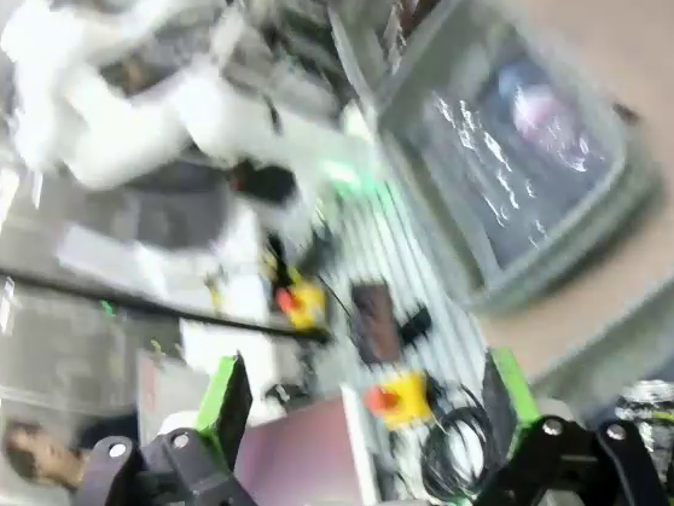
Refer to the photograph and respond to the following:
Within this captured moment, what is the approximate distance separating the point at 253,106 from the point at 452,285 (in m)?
0.592

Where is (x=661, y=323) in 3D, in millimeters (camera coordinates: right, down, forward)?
(257, 57, 279)

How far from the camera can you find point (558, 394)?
335mm

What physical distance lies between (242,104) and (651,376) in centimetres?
78.4

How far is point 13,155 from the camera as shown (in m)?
2.812

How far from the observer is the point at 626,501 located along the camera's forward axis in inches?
2.59

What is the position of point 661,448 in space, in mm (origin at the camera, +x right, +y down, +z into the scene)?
(249, 154, 248)

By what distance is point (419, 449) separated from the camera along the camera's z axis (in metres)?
0.650

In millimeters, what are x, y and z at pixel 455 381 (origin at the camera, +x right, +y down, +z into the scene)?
(182, 198, 639)

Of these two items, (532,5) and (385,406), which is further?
(385,406)

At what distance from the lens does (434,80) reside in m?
0.512

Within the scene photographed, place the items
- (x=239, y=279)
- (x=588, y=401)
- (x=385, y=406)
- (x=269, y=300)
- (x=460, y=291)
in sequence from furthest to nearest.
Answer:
1. (x=239, y=279)
2. (x=269, y=300)
3. (x=385, y=406)
4. (x=460, y=291)
5. (x=588, y=401)

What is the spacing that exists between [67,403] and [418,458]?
7.749 feet

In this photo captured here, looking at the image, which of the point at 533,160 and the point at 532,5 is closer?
the point at 533,160

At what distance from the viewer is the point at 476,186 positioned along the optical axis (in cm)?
49.1

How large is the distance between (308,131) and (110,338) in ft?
7.133

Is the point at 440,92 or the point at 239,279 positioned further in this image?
the point at 239,279

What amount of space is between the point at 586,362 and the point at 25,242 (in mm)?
3569

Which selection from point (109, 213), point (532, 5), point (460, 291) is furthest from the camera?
point (109, 213)

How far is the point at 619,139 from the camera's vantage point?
26.1 centimetres

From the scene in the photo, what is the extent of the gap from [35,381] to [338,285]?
221.7 centimetres

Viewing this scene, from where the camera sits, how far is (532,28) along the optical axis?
34.5cm

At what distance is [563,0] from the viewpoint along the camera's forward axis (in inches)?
16.52
